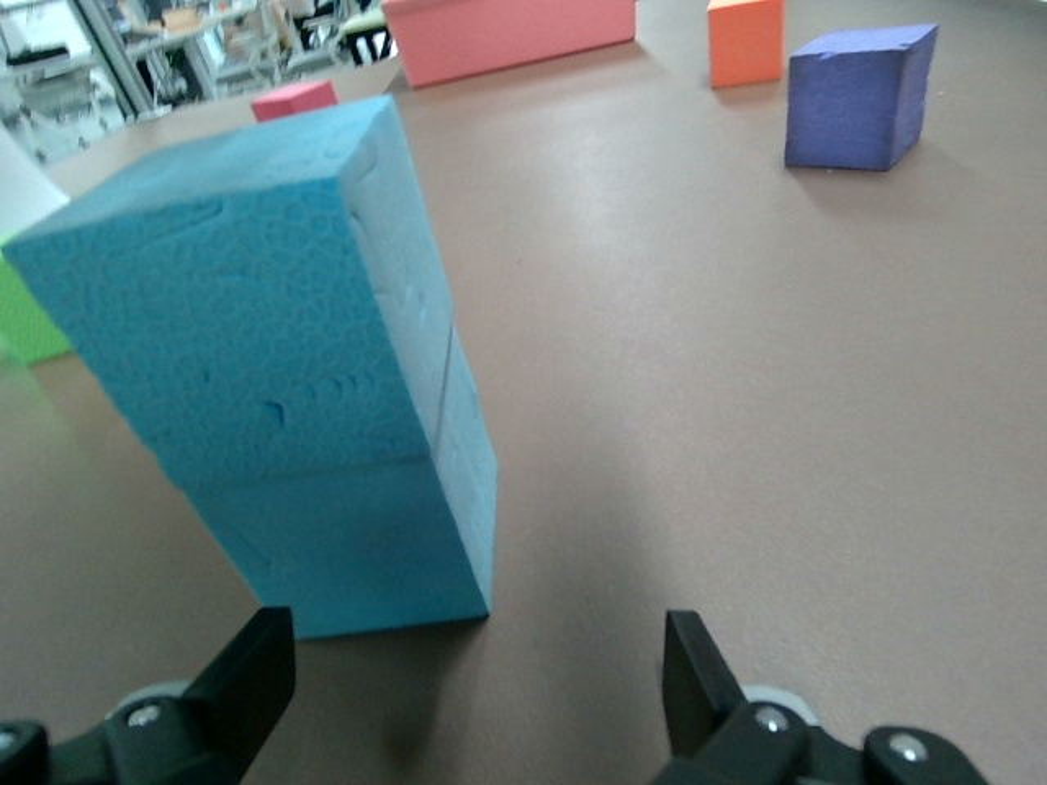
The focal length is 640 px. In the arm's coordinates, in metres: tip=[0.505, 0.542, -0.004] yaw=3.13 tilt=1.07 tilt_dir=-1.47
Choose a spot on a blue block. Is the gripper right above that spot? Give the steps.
Blue block: at (246, 287)
Where the gripper would land: (493, 642)
Gap right in the image ≈ -0.019 m
Gap up in the image ≈ 0.006 m
Image right, in the arm's axes = (cos(yaw), sin(yaw)) = (cos(3.13), sin(3.13)) = (-1.000, 0.012)
Image up, in the arm's axes = (-sin(yaw), cos(yaw)) = (-0.012, -1.000)
Move = gap right × image right + gap up × image up = -0.019 × (-1.000, 0.012) + 0.006 × (-0.012, -1.000) = (0.019, -0.006) m
Target = tip + move = (0.505, 0.542) + (0.019, -0.006) = (0.524, 0.536) m
Distance to move = √(0.019² + (-0.006)²) = 0.01992 m
Lined up (within 0.02 m)? 0.01992 < 0.02, so yes
